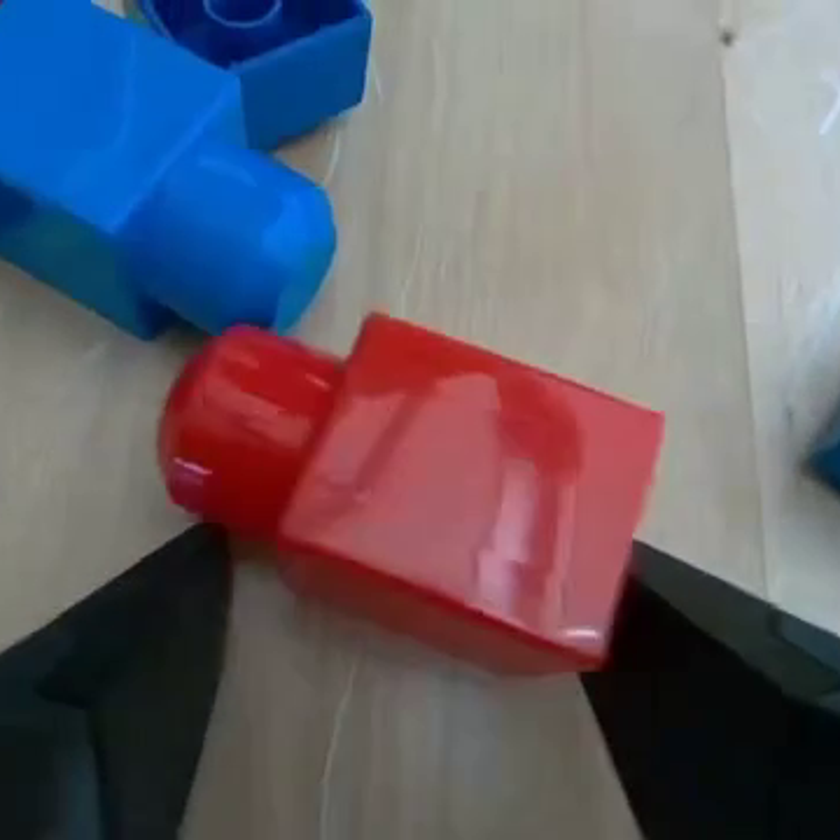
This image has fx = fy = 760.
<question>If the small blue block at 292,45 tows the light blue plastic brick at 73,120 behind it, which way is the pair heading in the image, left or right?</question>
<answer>Right</answer>
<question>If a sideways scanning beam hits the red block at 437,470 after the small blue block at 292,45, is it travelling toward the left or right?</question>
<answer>Right</answer>
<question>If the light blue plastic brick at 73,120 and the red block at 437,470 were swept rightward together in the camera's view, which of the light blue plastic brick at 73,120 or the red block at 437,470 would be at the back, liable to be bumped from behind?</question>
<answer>The light blue plastic brick</answer>
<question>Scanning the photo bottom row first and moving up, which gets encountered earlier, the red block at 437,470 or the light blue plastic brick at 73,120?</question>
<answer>The red block</answer>
